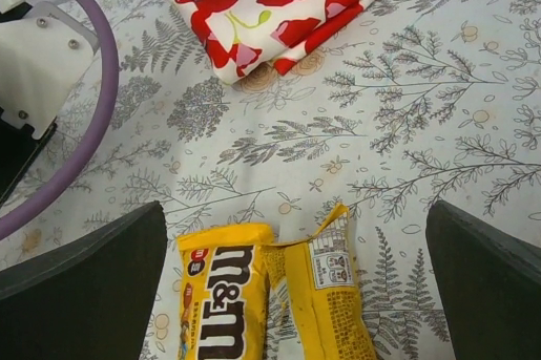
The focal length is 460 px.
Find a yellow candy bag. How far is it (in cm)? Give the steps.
Location: (223, 258)
Edge pixels: (180, 312), (265, 314)
Span in pixels = √((265 - 180)² + (314 - 312)²) = 85 px
Real span ≈ 5.1 cm
Distance = focal length · real span / span in pixels = 460 · 5.1 / 85 = 27.6 cm
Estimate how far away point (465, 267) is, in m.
0.11
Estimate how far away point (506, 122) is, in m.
0.27
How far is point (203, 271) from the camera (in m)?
0.27
